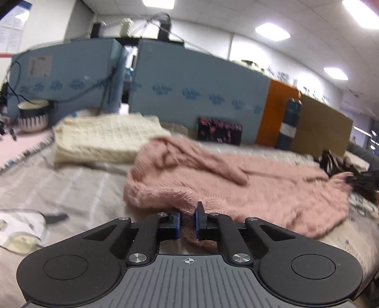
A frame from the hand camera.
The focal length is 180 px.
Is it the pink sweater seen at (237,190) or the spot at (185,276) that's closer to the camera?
the spot at (185,276)

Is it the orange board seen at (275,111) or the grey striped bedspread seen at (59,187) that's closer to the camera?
the grey striped bedspread

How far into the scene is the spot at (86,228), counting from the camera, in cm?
about 14.4cm

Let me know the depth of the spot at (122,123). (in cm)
about 36.7cm

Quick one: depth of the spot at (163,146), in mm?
about 301mm

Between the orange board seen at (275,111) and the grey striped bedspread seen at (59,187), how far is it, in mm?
about 719mm

